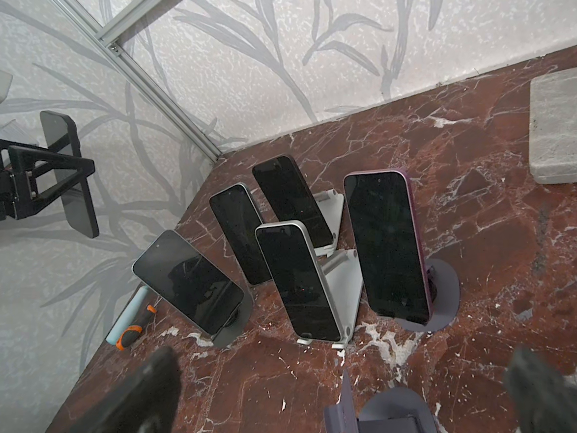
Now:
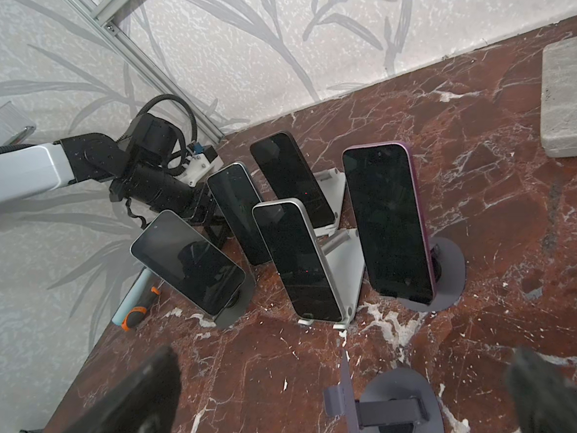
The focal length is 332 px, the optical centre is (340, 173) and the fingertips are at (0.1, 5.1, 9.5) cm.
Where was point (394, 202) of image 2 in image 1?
[393, 225]
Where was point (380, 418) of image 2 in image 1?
out of view
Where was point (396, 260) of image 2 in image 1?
[394, 280]
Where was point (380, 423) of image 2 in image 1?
out of view
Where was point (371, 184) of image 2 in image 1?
[371, 208]
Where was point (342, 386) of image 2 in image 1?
[342, 404]
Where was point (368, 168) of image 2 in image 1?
[368, 193]
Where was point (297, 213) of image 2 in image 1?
[299, 234]
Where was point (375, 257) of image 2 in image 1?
[373, 277]
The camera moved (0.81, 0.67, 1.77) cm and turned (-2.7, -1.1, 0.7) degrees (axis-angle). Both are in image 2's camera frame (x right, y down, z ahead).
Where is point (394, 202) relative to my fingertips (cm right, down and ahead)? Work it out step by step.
Match in image 1: (393, 225)
Lens distortion: small
Without the rotation = (393, 225) rotated by (2.7, 1.1, -0.7) degrees = (400, 209)
Shift in y = 209 - 202 = 7 px, too small to triangulate
Depth ≈ 29.7 cm
Right of the camera ≈ 4.9 cm
Down from the camera ≈ 2.4 cm
From the fingertips = (right, down, depth) - fingertips = (4.9, 2.4, 29.7) - (0.1, 5.1, 9.5) = (4.8, -2.7, 20.2) cm
Between the fingers? no
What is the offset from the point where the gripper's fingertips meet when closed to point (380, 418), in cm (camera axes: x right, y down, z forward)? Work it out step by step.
Match in image 1: out of view, so can't triangulate
Depth ≈ 27.3 cm
Right of the camera ≈ 3.3 cm
Down from the camera ≈ 18.9 cm
From the fingertips = (right, down, depth) - fingertips = (3.3, 18.9, 27.3) - (0.1, 5.1, 9.5) = (3.2, 13.8, 17.8) cm
Between the fingers? no
